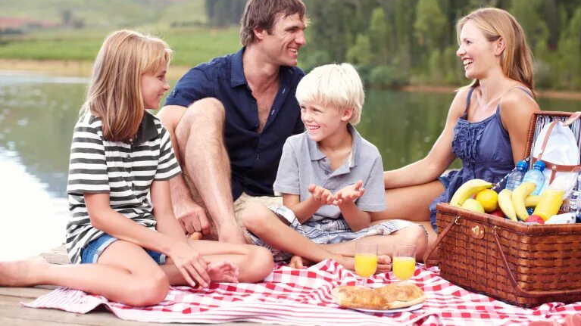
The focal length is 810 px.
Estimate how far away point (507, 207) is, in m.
2.670
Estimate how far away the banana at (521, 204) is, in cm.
270.1
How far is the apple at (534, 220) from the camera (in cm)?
255.1
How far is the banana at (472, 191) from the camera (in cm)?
281.6
